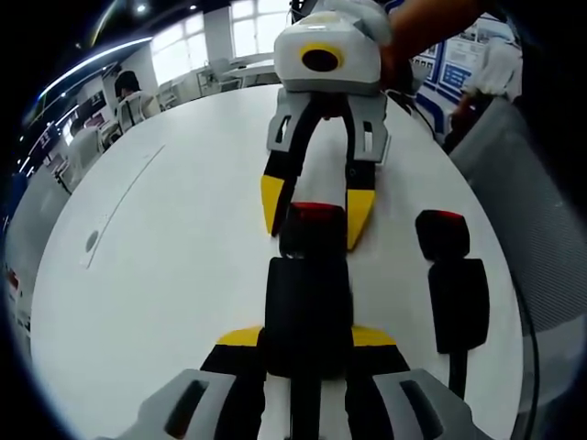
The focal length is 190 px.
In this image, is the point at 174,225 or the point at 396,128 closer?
the point at 174,225

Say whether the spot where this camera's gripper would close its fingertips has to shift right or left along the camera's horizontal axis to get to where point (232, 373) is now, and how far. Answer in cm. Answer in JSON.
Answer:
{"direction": "left", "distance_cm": 3.2}

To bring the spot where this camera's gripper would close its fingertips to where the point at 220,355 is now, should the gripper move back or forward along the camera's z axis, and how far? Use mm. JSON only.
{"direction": "back", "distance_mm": 44}

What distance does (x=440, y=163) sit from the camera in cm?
24.2

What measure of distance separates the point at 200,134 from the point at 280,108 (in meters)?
0.27

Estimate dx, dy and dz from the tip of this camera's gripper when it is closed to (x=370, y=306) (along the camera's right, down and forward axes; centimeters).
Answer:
(4.5, -0.6, 1.5)

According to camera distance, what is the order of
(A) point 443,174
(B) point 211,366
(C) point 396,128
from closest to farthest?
1. (B) point 211,366
2. (A) point 443,174
3. (C) point 396,128

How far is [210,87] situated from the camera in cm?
310.7

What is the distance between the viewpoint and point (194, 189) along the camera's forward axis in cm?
21.1

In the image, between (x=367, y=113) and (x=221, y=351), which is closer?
(x=221, y=351)

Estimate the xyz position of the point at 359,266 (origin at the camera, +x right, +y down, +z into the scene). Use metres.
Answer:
(0.045, 0.025, 0.149)

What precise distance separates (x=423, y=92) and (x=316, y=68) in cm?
265.4

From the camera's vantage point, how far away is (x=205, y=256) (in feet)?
0.52

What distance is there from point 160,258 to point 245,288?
3.95 inches

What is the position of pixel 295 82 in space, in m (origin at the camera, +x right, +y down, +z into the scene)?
(-0.006, -0.119, 0.119)

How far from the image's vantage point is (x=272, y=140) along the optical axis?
0.15m

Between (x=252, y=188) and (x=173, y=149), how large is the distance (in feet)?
0.79

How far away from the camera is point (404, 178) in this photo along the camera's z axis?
0.700 ft

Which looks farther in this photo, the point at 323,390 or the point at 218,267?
the point at 218,267

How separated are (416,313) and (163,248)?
23.9 cm

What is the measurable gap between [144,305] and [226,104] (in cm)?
54.6

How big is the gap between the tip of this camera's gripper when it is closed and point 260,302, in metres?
0.04

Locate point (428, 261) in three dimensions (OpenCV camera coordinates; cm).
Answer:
(11.2, 2.4, 14.8)

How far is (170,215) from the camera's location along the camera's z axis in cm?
18.7

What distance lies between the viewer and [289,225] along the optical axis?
143mm

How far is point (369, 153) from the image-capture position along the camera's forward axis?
13.2cm

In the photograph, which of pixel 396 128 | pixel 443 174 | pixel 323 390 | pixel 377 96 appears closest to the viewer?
pixel 323 390
